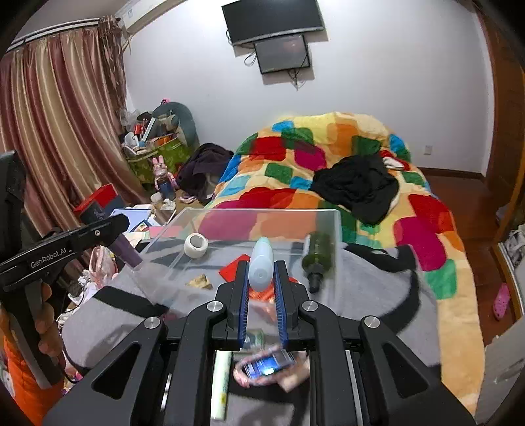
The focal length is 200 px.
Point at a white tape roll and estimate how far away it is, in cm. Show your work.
Pixel: (196, 246)
Opposite edges: (185, 240), (206, 252)
Span in the image = √((206 - 185)² + (252 - 240)²) = 24 px
Physical span ≈ 4.0 cm
Depth = focal length · physical span / span in the image = 200 · 4.0 / 24 = 33.3 cm
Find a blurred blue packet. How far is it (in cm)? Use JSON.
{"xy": [267, 365], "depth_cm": 16.3}
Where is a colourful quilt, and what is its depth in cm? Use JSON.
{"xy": [328, 154], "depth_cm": 78.5}
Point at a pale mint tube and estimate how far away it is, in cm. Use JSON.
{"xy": [261, 269], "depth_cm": 10.6}
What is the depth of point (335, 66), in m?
1.154
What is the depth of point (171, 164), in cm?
161.6
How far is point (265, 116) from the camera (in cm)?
159.0
